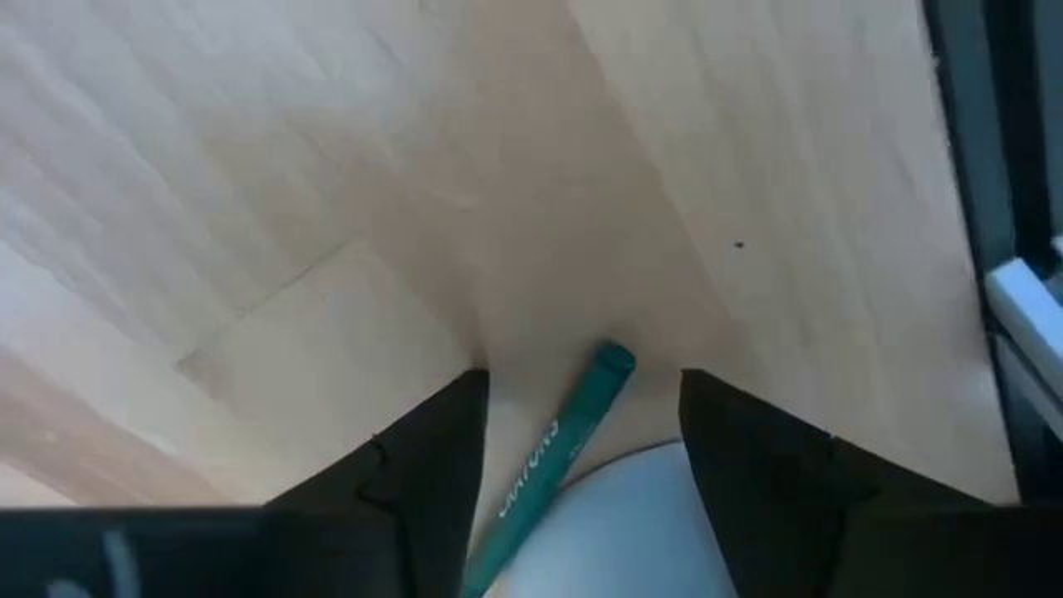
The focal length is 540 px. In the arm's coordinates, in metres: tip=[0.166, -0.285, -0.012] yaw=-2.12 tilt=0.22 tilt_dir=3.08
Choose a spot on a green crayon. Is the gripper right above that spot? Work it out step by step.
Green crayon: at (557, 447)
Spot straight below the gripper: (585, 397)
Offset right in the image: about -0.006 m
Offset up in the image: about -0.009 m
Image right, in the arm's axes = (cos(yaw), sin(yaw)) = (cos(-2.12), sin(-2.12)) = (-0.522, -0.853)
Image up, in the arm's axes = (-sin(yaw), cos(yaw)) = (0.853, -0.522)
Move = offset right * image right + offset up * image up = -0.006 * (-0.522, -0.853) + (-0.009) * (0.853, -0.522) = (-0.005, 0.010) m
Goal = tip + move = (0.166, -0.285) + (-0.005, 0.010) = (0.161, -0.275) m
Length of the move = sqrt((-0.005)^2 + 0.010^2) = 0.011 m
Lined up (within 0.02 m)? 0.011 < 0.02, so yes
